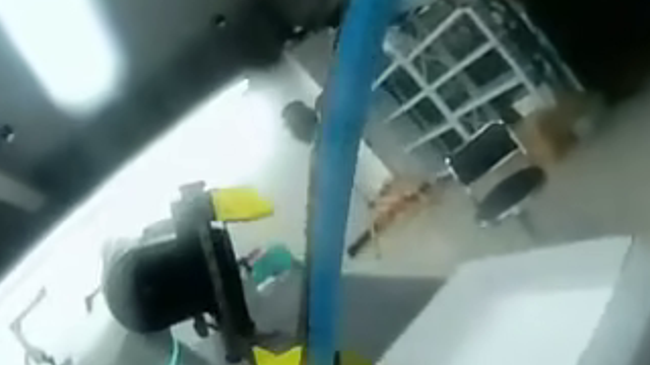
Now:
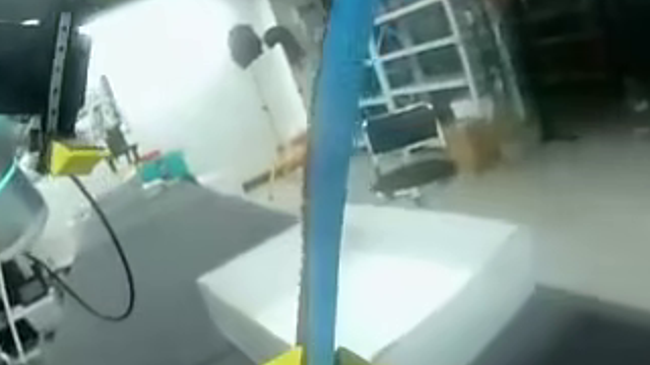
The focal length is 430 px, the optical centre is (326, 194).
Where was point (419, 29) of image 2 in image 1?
[455, 45]
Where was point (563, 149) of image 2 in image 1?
[629, 104]
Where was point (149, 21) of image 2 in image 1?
[203, 131]
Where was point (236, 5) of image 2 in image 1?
[279, 86]
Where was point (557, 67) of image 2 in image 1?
[592, 26]
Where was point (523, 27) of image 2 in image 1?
[545, 2]
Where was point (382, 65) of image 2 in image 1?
[436, 93]
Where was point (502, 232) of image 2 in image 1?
[620, 246]
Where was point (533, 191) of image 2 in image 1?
[619, 158]
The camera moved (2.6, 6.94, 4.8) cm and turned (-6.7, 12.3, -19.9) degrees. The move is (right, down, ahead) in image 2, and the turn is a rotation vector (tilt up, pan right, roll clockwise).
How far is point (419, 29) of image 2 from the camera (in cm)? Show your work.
Same point in image 1: (455, 45)
Lens distortion: too large to triangulate
Estimated depth ≈ 389.0 cm
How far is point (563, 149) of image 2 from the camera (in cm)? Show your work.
Same point in image 1: (629, 104)
Lens distortion: too large to triangulate
Estimated depth ≈ 308.7 cm
